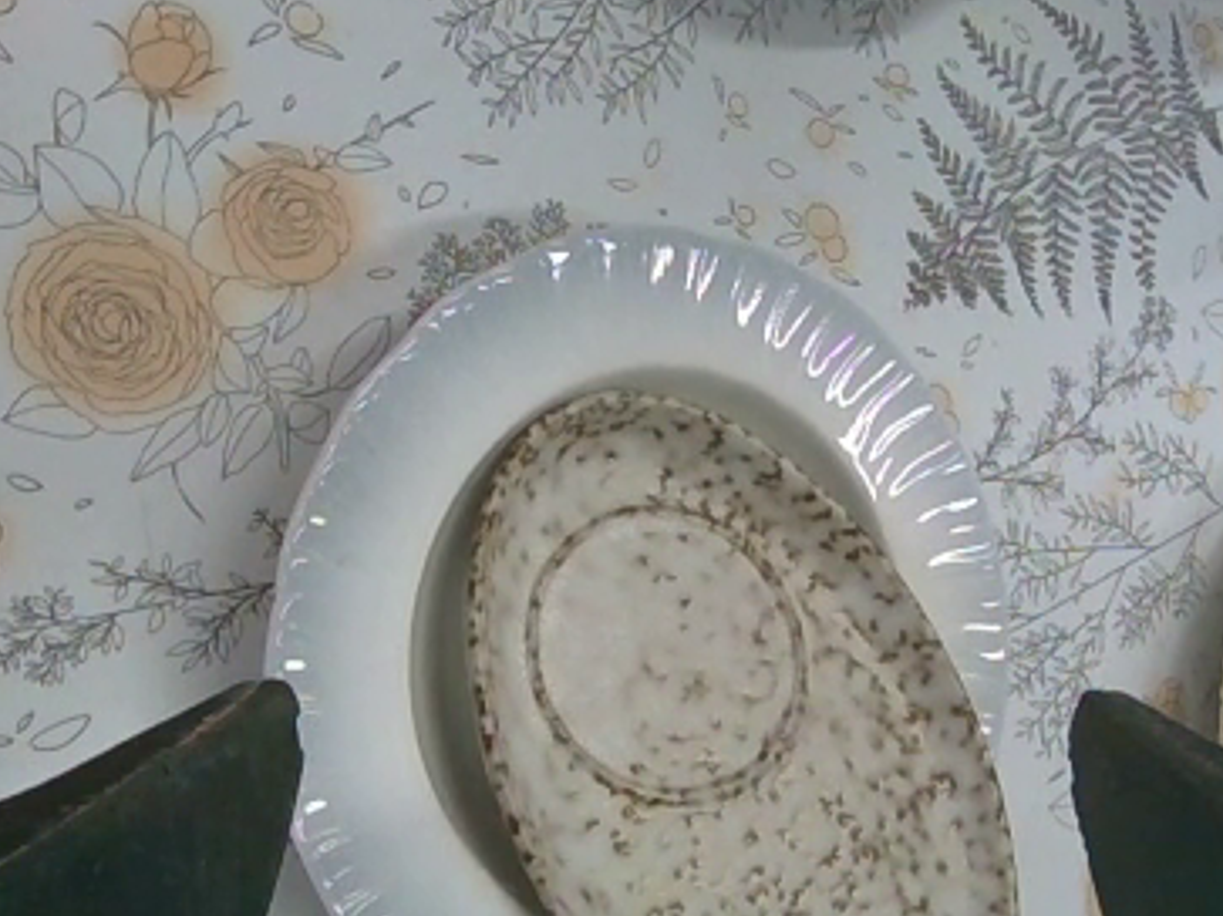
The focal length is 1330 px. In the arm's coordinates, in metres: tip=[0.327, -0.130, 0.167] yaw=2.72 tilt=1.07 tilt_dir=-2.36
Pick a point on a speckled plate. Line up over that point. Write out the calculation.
Speckled plate: pixel (732, 745)
Where the gripper would land: (347, 693)
Error right in the image ≈ 0.089 m
Error up in the image ≈ -0.012 m
Image right, in the arm's axes = (cos(yaw), sin(yaw)) = (cos(2.72), sin(2.72)) = (-0.912, 0.409)
Image up, in the arm's axes = (-sin(yaw), cos(yaw)) = (-0.409, -0.912)
Move = error right × image right + error up × image up = 0.089 × (-0.912, 0.409) + (-0.012) × (-0.409, -0.912) = (-0.076, 0.047) m
Goal = tip + move = (0.327, -0.130) + (-0.076, 0.047) = (0.251, -0.083) m
Length of the move = √((-0.076)² + 0.047²) = 0.089 m
Lined up before moving (within 0.02 m)? 0.089 ≥ 0.02, so no
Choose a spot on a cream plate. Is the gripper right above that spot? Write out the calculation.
Cream plate: pixel (726, 328)
Where the gripper would land: (347, 693)
Error right in the image ≈ 0.083 m
Error up in the image ≈ 0.081 m
Image right, in the arm's axes = (cos(yaw), sin(yaw)) = (cos(2.72), sin(2.72)) = (-0.912, 0.409)
Image up, in the arm's axes = (-sin(yaw), cos(yaw)) = (-0.409, -0.912)
Move = error right × image right + error up × image up = 0.083 × (-0.912, 0.409) + 0.081 × (-0.409, -0.912) = (-0.109, -0.040) m
Goal = tip + move = (0.327, -0.130) + (-0.109, -0.040) = (0.218, -0.170) m
Length of the move = √((-0.109)² + (-0.040)²) = 0.116 m
Lined up (within 0.02 m)? 0.116 ≥ 0.02, so no
